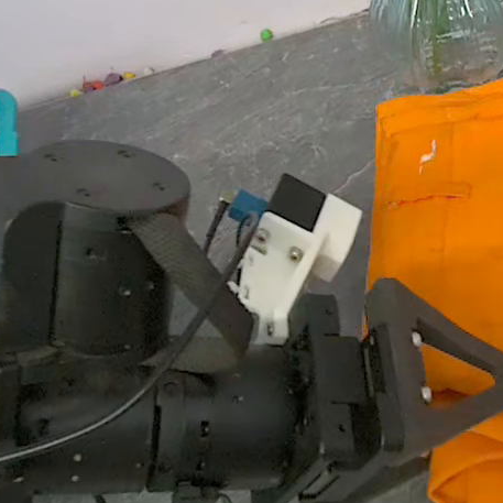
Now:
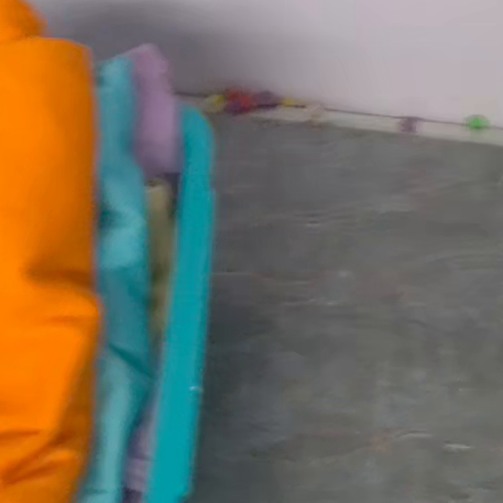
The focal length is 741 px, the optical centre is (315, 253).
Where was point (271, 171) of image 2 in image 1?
[117, 117]
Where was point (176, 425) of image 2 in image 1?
hidden
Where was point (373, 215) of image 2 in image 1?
[193, 114]
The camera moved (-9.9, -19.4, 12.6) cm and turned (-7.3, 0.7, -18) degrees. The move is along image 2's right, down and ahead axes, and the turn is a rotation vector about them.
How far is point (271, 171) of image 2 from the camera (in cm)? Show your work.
Same point in image 1: (117, 117)
Lens distortion: small, but non-square pixels can throw off triangulation
Depth ≈ 51.5 cm
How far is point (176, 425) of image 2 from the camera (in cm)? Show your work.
Same point in image 1: hidden, so can't triangulate
Depth ≈ 30.7 cm
